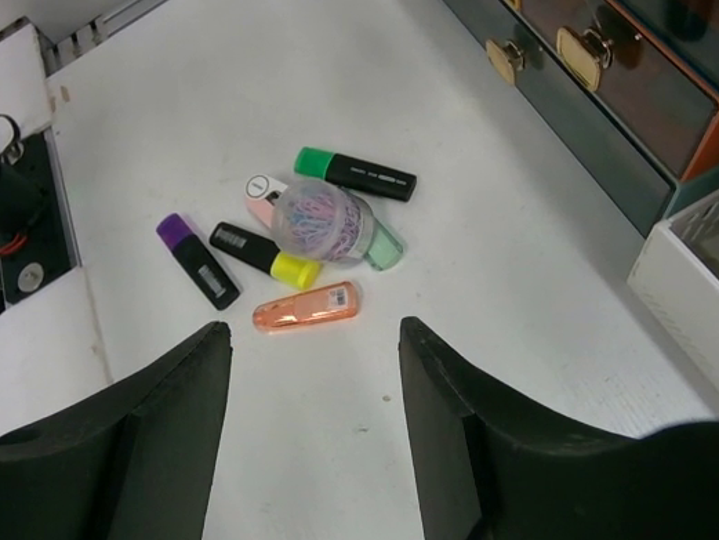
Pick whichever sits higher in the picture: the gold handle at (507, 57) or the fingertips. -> The gold handle at (507, 57)
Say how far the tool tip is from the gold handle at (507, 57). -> About 32.6 centimetres
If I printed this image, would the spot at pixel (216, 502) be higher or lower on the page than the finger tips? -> Lower
